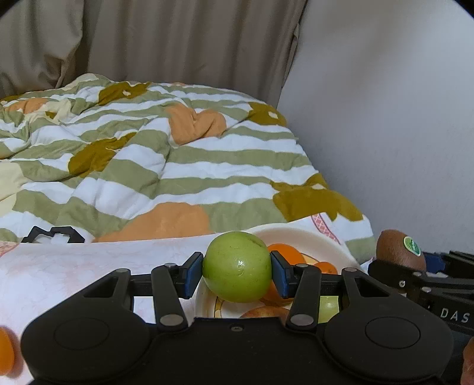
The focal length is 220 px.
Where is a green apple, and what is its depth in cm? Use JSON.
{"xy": [237, 262], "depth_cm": 13.0}
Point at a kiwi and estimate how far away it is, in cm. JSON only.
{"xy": [392, 249], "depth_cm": 14.9}
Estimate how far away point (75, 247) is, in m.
0.219
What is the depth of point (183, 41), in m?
0.874
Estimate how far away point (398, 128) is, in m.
0.533
